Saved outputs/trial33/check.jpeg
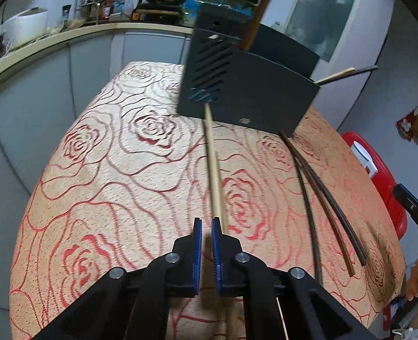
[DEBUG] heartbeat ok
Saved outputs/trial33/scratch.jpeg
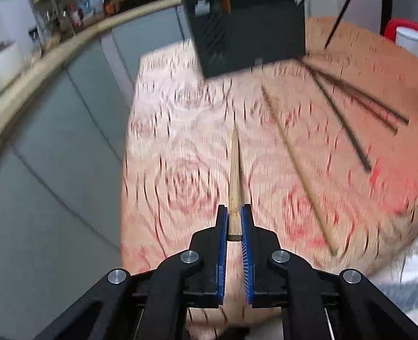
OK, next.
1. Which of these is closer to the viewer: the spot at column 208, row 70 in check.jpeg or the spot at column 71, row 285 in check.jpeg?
The spot at column 71, row 285 in check.jpeg.
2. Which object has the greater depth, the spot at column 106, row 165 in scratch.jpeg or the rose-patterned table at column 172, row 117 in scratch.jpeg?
The spot at column 106, row 165 in scratch.jpeg.
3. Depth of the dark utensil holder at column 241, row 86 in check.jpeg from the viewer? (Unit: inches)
8.7 in.
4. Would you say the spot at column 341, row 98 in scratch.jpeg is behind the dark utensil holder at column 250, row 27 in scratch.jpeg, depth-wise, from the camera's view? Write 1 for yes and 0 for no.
0
